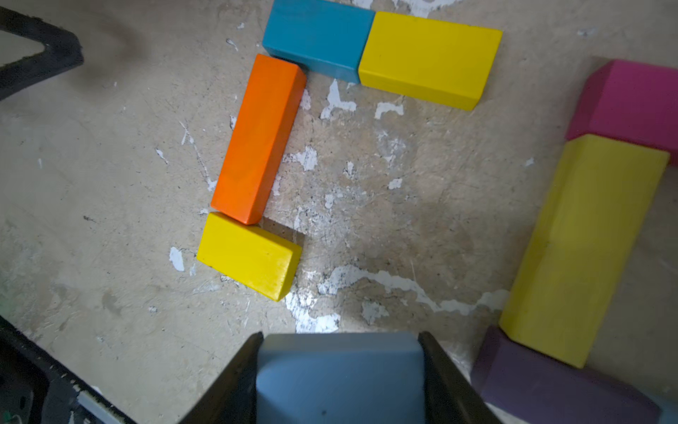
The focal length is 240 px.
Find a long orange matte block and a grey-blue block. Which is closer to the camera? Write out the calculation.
Long orange matte block: at (276, 84), depth ~ 13.5 cm
Grey-blue block: at (347, 377), depth ~ 8.5 cm
Comparison: 8.5 < 13.5
Closer to the camera: grey-blue block
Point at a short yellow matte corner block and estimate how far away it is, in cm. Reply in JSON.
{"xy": [248, 253], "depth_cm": 13.9}
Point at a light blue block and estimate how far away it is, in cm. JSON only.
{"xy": [316, 34], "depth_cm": 12.9}
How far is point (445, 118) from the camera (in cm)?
12.7
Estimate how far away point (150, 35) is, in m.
0.18
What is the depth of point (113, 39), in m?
0.18
